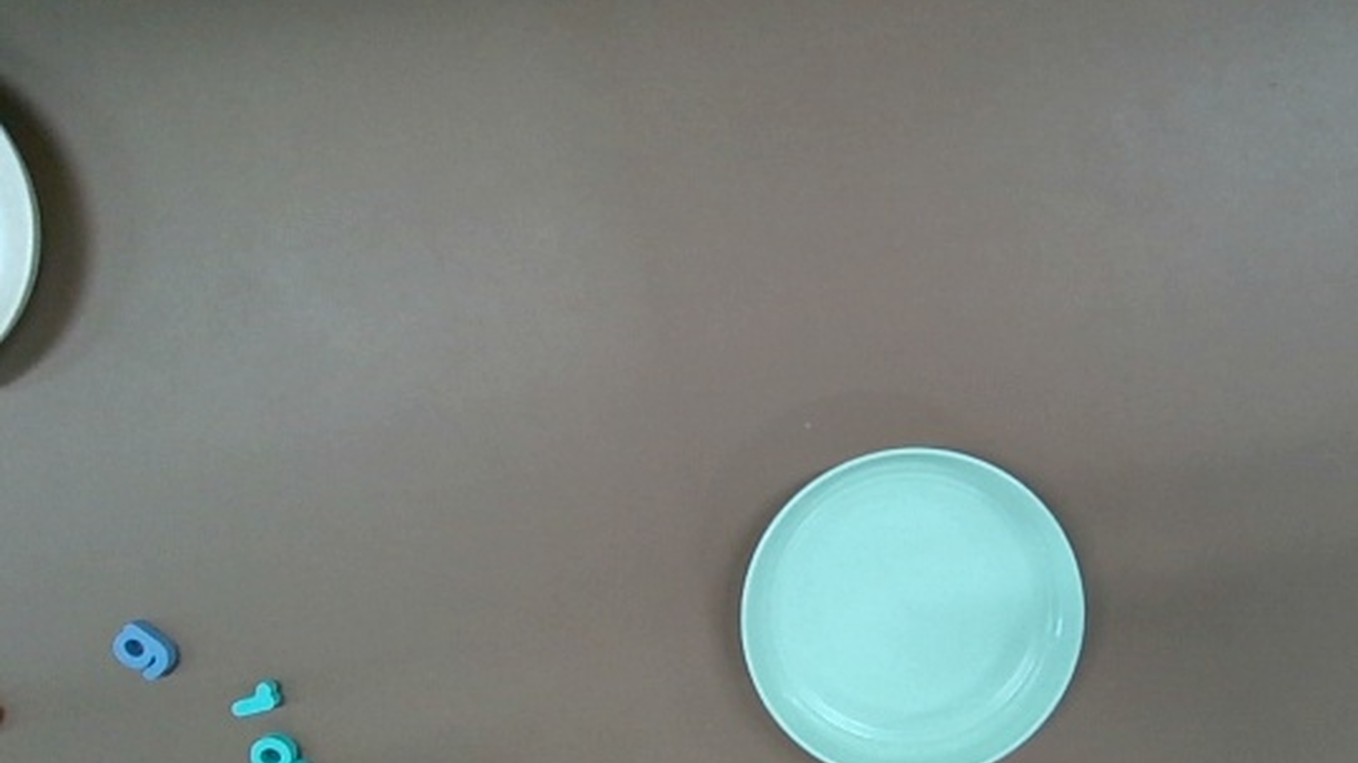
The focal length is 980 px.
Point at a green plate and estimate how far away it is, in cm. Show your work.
Pixel: (912, 598)
Opposite edges: (741, 616), (1083, 616)
Size in the image = 1083 - 741 = 342 px
Physical size ≈ 19.7 cm
Distance from the camera = focal length · physical size / size in the image = 980 · 19.7 / 342 = 56.5 cm
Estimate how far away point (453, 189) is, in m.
0.55
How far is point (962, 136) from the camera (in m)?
0.55
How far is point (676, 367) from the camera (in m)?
0.56
